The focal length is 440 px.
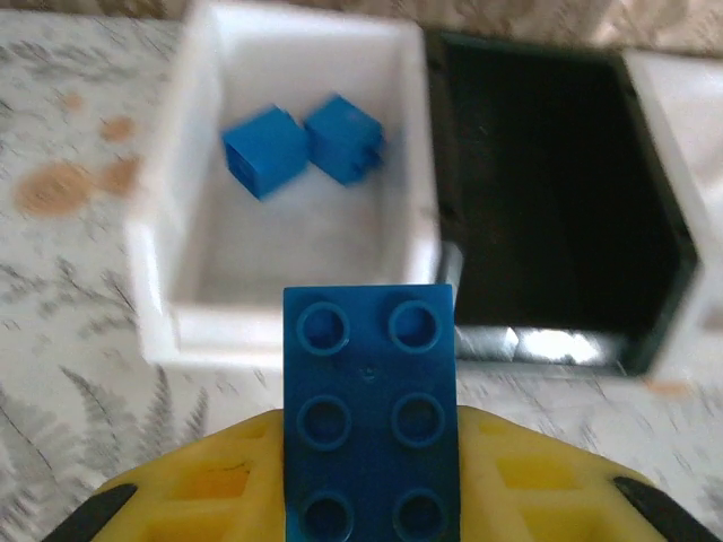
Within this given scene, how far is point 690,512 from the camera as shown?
0.221 meters

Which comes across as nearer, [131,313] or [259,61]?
[131,313]

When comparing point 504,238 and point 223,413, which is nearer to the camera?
point 223,413

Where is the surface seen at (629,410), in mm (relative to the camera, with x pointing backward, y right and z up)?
(-241, 146, -77)

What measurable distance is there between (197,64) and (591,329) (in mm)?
228

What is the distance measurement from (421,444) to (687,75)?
29.6 centimetres

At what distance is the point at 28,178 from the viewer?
25.4cm

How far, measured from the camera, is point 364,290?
0.260 ft

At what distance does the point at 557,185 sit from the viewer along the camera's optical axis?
0.963 ft

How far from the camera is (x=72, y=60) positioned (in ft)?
0.978

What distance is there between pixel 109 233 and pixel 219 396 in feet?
0.375

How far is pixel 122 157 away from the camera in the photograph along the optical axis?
269 mm

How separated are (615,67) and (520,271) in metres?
0.127

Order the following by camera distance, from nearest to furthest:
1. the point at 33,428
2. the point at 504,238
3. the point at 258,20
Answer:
the point at 33,428
the point at 258,20
the point at 504,238

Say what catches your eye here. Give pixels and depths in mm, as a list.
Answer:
- six-stud blue brick (371,395): 77 mm

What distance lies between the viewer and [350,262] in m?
0.255

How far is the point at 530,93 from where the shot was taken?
268mm

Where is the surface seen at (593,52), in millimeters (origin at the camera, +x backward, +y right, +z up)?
(-252, 132, 127)
